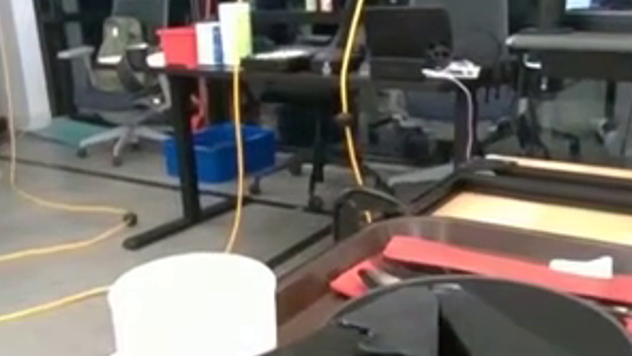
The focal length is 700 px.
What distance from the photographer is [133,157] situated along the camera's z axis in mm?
4739

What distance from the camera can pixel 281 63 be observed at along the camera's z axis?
2.50m

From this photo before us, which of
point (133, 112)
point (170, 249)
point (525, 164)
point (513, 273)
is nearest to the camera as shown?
point (513, 273)

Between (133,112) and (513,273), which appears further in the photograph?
(133,112)

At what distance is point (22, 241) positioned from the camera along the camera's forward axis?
333.0cm

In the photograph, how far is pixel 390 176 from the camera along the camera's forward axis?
3.63 m

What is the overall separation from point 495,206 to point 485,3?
8.379 feet

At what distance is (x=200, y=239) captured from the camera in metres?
3.23

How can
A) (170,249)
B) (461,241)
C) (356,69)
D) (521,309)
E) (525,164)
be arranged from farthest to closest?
(170,249) > (356,69) > (525,164) > (461,241) > (521,309)

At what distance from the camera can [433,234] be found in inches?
25.63

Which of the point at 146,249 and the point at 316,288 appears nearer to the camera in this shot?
the point at 316,288

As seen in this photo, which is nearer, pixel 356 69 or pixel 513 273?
pixel 513 273

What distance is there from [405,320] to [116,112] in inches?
209.91

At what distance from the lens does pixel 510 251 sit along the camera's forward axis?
0.62 meters

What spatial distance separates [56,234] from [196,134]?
2.975 ft

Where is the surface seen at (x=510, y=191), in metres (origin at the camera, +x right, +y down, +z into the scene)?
(0.228, 0.017, 0.799)

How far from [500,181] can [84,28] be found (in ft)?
15.91

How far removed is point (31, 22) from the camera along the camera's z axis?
518.8cm

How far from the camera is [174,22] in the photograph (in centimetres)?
465.7

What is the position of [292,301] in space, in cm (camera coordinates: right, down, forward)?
(-1.8, 9.5, 53.1)

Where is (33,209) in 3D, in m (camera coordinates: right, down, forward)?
(-1.520, 0.172, 3.801)

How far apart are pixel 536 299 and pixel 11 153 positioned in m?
5.11

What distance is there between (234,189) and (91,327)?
1.45m
